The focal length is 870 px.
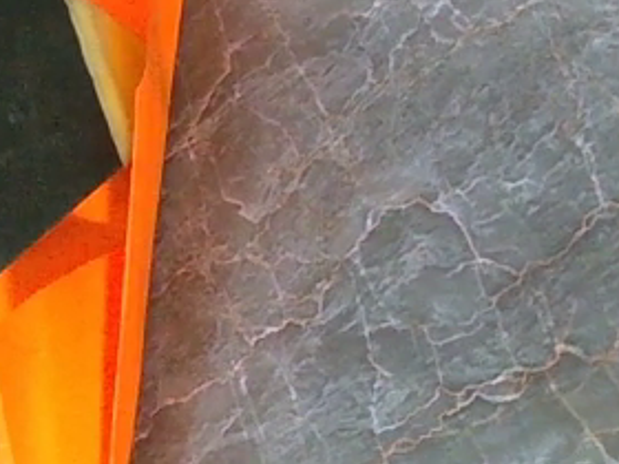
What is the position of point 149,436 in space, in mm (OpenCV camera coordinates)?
(-36, 46, 195)

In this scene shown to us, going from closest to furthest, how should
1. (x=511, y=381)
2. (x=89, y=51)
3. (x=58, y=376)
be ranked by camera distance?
(x=511, y=381), (x=89, y=51), (x=58, y=376)

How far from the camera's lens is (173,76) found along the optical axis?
20.7 cm

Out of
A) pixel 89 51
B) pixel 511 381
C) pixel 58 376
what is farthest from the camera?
pixel 58 376

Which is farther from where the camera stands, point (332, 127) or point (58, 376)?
point (58, 376)

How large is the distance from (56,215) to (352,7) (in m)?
0.07

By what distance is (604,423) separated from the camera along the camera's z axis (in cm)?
12.6

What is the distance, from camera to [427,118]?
15.5 cm

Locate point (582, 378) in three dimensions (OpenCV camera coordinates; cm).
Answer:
(4.1, 2.2, 12.9)

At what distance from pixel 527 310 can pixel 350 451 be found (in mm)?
43

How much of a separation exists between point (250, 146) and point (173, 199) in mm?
27

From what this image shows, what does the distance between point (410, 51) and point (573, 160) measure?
4.0 cm

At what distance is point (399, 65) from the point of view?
0.530 ft

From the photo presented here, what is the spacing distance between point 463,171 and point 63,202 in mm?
73

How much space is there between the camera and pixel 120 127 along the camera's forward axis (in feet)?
0.55

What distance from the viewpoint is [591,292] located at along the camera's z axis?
13.0cm

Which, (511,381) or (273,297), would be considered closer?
(511,381)

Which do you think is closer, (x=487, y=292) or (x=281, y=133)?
(x=487, y=292)

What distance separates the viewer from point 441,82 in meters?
0.15

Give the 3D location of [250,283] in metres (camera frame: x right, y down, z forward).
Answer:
(-0.012, 0.011, 0.180)

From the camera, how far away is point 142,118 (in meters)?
0.17

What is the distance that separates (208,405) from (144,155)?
0.05 meters

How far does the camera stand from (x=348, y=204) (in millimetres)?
165
